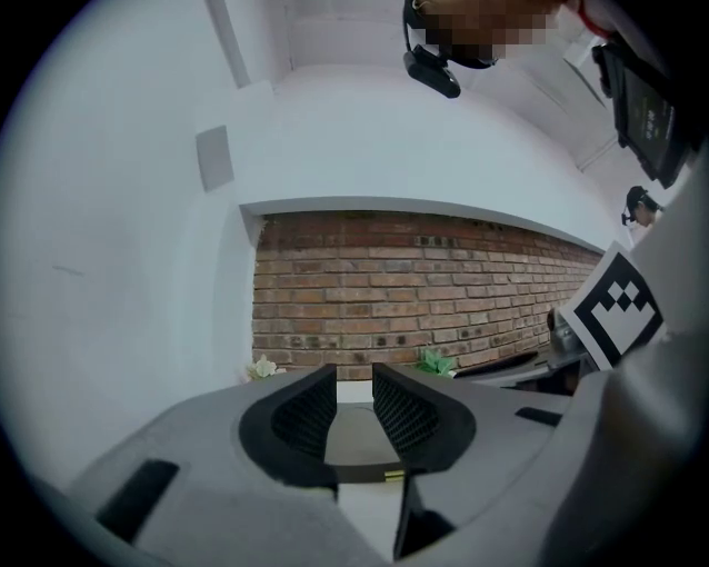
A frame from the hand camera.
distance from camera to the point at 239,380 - 47 centimeters
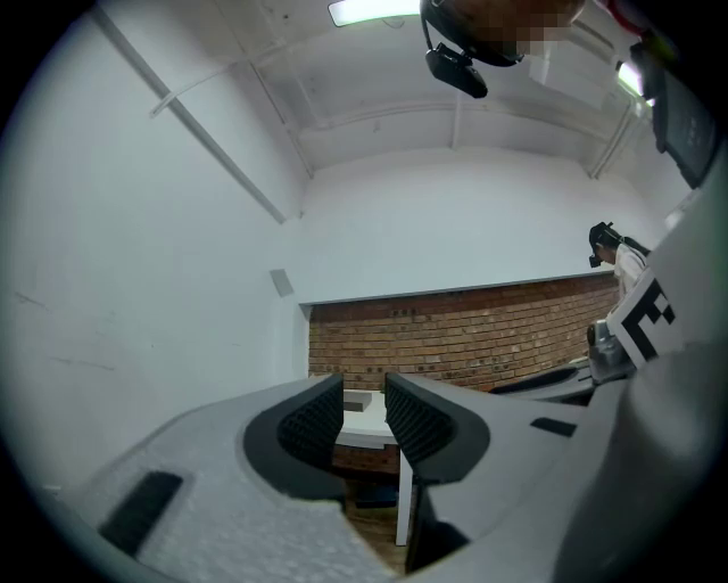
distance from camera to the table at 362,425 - 59 centimeters
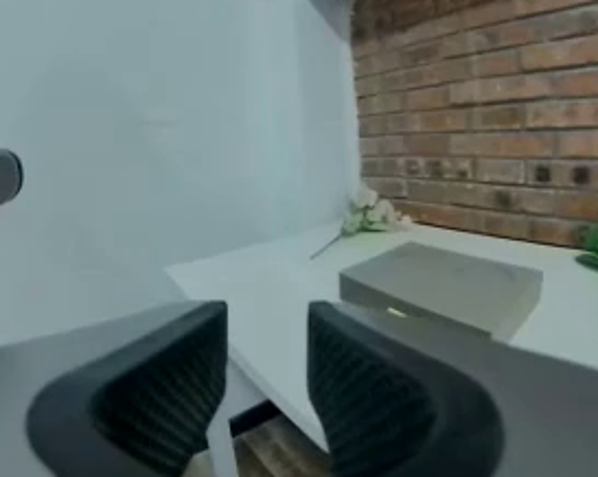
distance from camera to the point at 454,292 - 42 centimeters
